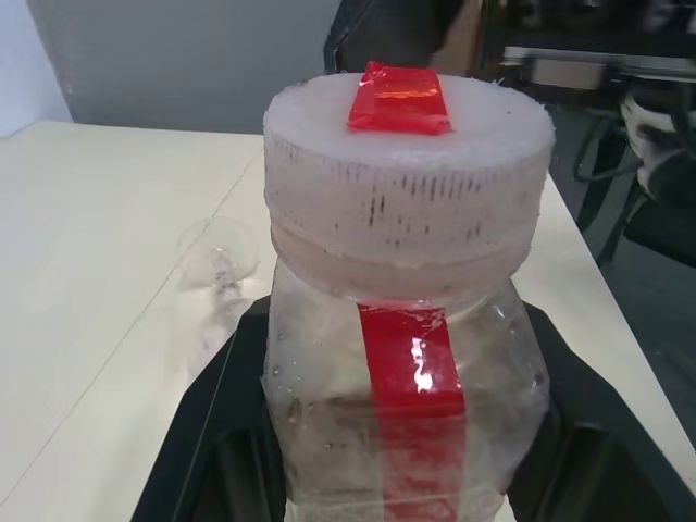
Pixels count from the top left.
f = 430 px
Is the spot at (198, 326) nearer the camera than the spot at (399, 474) is?
Nope
What's the z-distance of the spot at (276, 218) from the camera? Answer in a sentence.
It's roughly 6.2 cm from the lens.
Camera-to-spot at (326, 483) range? Tell me briefly.
6.4 cm, roughly.
Need depth of the spot at (488, 456) from the camera. Answer in a sentence.
The spot at (488, 456) sits about 6.2 cm away.
What depth does the camera see the spot at (534, 436) at? Tell me briefly.
Looks like 6.2 cm.
